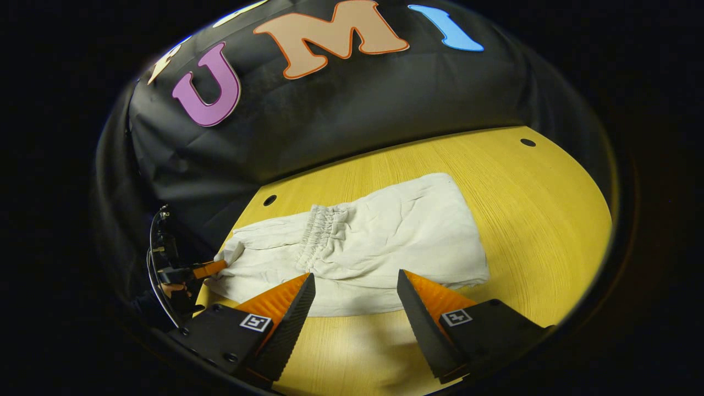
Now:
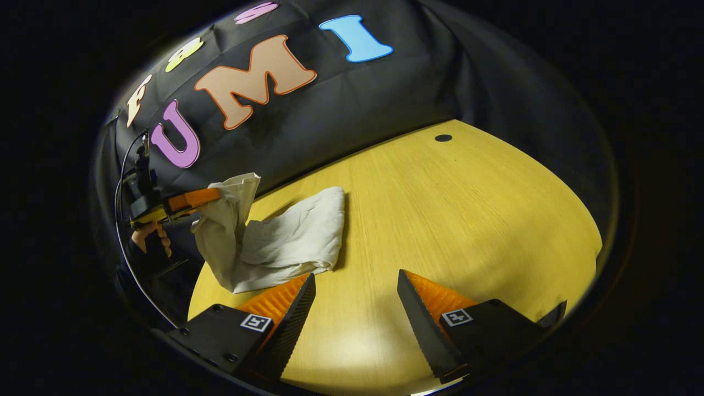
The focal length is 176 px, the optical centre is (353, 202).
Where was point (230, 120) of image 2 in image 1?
[293, 68]
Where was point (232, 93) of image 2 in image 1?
[304, 40]
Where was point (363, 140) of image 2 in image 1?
[447, 126]
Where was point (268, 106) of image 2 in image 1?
[346, 64]
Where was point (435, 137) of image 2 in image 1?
[520, 140]
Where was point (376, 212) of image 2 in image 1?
[498, 211]
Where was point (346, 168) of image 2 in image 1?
[431, 153]
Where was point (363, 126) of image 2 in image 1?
[452, 110]
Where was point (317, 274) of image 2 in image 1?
hidden
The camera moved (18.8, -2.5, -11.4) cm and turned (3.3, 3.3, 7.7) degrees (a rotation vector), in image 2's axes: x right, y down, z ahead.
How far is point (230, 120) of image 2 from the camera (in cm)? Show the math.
In image 1: (293, 68)
Lens distortion: too large to triangulate
Depth by eye ≈ 41.5 cm
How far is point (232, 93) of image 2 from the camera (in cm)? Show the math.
In image 1: (304, 40)
Lens distortion: too large to triangulate
Depth by eye ≈ 36.3 cm
